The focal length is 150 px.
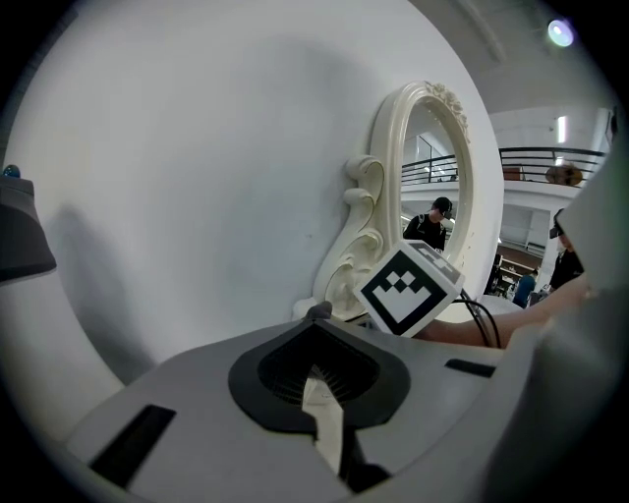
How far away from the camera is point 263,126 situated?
195 mm

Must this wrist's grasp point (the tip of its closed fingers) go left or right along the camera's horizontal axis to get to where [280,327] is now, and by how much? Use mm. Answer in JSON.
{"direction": "left", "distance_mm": 31}

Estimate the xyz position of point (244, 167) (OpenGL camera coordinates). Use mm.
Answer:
(-110, 132, -206)

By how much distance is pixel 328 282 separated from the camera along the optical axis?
25.2 cm

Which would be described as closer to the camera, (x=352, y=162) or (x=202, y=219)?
(x=202, y=219)

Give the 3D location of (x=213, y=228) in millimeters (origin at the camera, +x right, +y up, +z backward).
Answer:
(-162, 36, -214)

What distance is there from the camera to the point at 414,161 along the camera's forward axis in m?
3.91

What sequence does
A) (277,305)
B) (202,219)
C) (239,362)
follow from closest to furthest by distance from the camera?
(239,362) < (202,219) < (277,305)

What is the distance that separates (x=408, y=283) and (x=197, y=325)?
36.0cm

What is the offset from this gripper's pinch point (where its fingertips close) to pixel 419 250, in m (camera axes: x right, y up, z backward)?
(0.082, 0.054, -0.002)

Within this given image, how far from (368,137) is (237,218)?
0.987 ft

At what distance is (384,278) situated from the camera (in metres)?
0.12

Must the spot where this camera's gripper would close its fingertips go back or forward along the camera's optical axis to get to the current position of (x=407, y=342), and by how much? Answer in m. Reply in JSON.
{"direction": "back", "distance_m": 0.042}

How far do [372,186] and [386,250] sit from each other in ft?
0.41

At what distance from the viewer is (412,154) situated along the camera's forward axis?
388.7 cm

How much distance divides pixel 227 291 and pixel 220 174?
200mm

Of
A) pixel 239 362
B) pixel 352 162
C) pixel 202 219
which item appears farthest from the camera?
pixel 352 162

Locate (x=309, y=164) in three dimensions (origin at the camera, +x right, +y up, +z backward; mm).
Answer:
(-8, 149, -237)

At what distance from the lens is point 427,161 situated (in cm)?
366.2

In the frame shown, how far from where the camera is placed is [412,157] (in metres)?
3.93

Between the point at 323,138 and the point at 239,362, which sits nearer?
the point at 239,362

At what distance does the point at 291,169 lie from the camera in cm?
23.0

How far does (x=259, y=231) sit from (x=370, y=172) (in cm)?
21.2

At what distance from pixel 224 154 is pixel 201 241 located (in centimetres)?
14.4

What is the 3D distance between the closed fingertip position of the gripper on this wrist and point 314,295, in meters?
0.17

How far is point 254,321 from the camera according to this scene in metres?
0.27

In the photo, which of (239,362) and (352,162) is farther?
(352,162)
